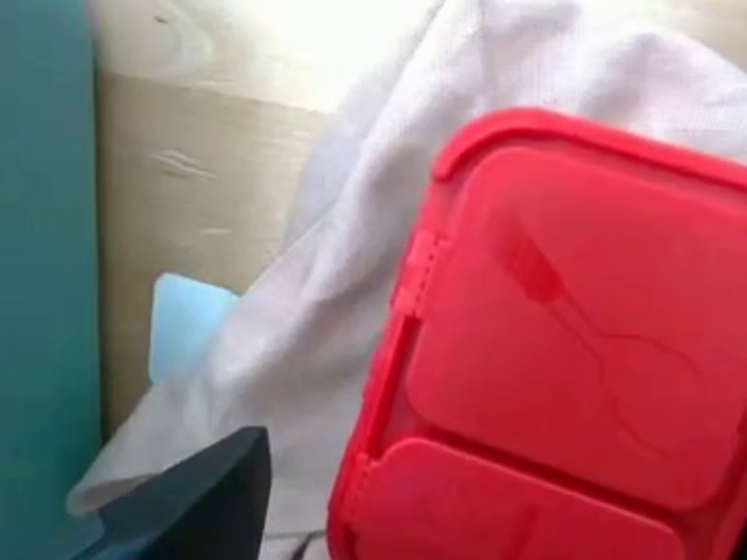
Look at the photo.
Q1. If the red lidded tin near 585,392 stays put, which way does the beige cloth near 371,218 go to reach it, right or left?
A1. Right

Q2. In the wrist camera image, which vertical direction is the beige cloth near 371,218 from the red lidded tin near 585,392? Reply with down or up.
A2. Up

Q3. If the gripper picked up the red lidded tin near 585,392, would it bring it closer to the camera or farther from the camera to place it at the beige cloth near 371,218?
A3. Farther

